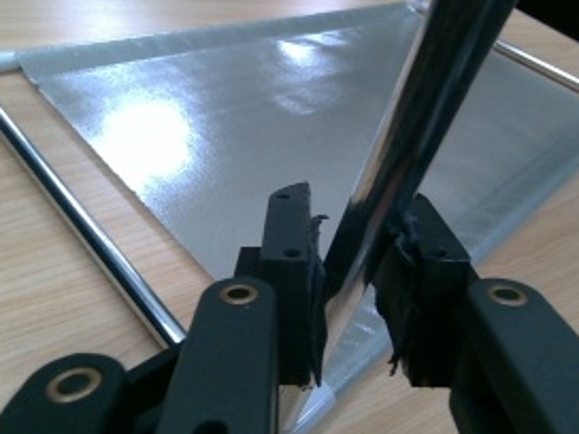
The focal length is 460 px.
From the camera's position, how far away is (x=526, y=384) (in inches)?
2.14

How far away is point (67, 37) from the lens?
32.1cm

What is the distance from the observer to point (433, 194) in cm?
27.4

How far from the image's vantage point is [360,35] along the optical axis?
44.1 cm

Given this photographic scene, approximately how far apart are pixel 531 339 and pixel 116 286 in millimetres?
157

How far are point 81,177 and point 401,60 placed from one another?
30.7 cm

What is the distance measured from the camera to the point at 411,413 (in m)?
0.168

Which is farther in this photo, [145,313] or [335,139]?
[335,139]

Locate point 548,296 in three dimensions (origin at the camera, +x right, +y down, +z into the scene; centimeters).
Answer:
(13.0, 4.0, 22.8)

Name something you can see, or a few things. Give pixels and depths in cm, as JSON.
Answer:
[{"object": "chrome post", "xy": [443, 79], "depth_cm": 7.2}]

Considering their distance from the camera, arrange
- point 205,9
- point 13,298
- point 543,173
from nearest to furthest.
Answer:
point 13,298, point 543,173, point 205,9

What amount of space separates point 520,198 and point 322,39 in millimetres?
227

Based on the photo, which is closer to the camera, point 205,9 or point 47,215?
point 47,215

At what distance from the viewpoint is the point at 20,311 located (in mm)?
166

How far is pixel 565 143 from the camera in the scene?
361 millimetres

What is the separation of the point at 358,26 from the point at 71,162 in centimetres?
33.4

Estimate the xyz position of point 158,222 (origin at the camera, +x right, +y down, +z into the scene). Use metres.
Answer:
(-0.059, 0.002, 0.212)

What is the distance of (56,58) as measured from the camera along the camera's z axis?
294mm
